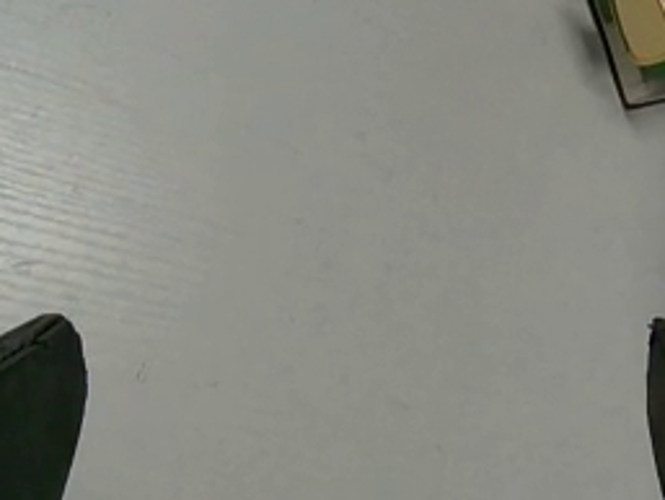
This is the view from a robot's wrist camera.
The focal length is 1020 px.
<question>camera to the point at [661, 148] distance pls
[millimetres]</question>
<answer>486 mm</answer>
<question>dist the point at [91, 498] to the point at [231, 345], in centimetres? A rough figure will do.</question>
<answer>7 cm</answer>
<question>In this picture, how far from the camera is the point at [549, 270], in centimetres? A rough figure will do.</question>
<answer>43 cm</answer>
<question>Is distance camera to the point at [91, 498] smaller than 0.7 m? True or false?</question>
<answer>True</answer>
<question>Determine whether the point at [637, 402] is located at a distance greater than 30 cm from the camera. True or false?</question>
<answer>True</answer>
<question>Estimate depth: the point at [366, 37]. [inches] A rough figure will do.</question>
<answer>15 in</answer>
